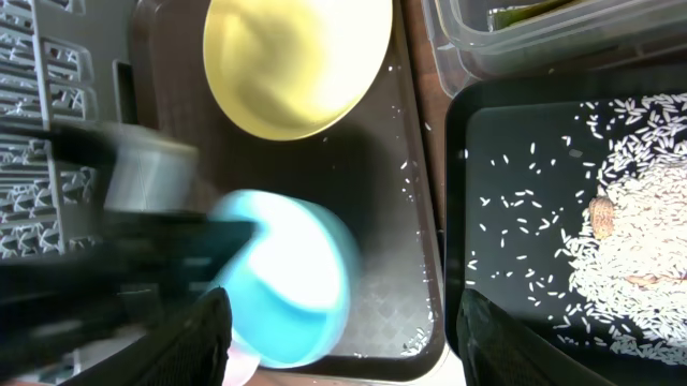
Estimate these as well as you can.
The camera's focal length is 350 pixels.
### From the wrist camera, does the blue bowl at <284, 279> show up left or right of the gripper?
Left

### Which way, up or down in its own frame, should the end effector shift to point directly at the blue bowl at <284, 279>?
Down

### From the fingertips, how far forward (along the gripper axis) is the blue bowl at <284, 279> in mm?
Roughly 153 mm

